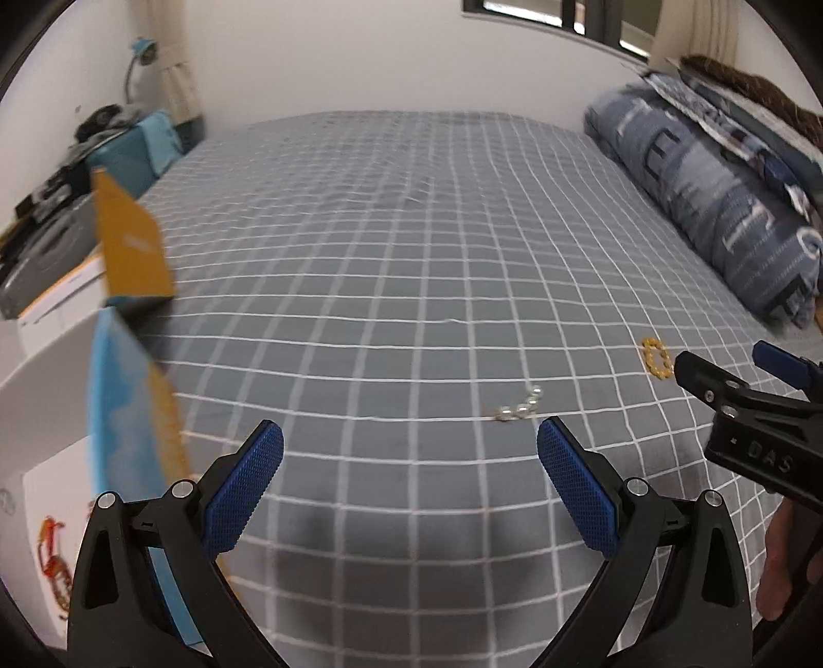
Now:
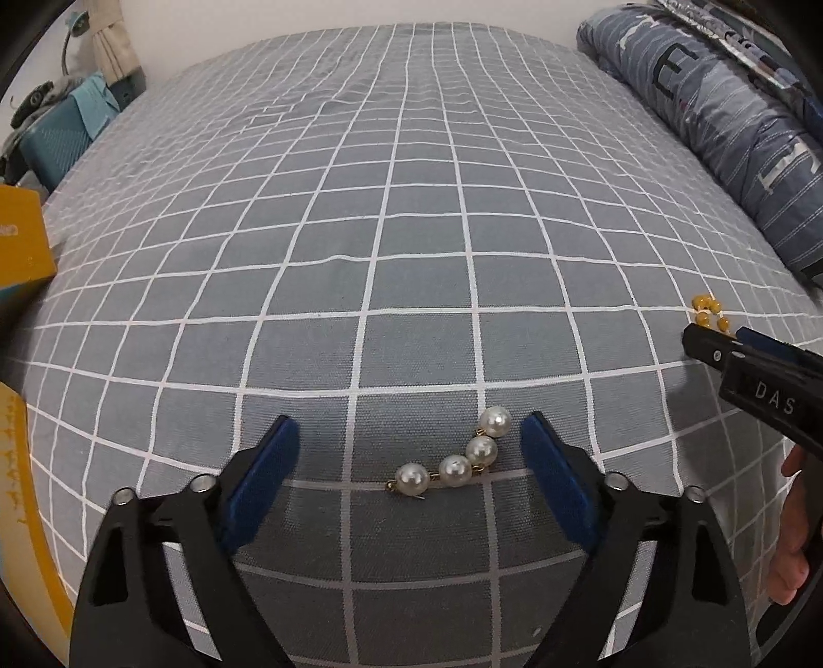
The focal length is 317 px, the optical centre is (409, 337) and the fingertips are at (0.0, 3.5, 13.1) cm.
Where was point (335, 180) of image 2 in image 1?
[435, 271]
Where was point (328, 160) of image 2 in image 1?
[425, 254]
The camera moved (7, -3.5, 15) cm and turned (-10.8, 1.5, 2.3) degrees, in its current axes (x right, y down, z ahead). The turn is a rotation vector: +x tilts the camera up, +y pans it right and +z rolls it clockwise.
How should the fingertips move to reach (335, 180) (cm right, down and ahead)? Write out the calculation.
Same point in image 1: (435, 271)
Lens distortion: too large to triangulate
Estimated depth ≈ 20.7 cm
Right of the camera ≈ -5.4 cm
Down from the camera ≈ -11.5 cm
Offset = (right, down, depth) - fingertips = (-5.4, -11.5, 20.7) - (0.0, 3.5, 13.1) = (-5.4, -15.0, 7.6) cm
Between the fingers? no
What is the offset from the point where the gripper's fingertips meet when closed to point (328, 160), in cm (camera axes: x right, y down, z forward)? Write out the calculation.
Same point in image 1: (425, 254)
Lens distortion: too large to triangulate
Estimated depth ≈ 22.5 cm
Right of the camera ≈ -6.6 cm
Down from the camera ≈ -14.5 cm
Offset = (right, down, depth) - fingertips = (-6.6, -14.5, 22.5) - (0.0, 3.5, 13.1) = (-6.6, -18.0, 9.4) cm
Between the fingers? no
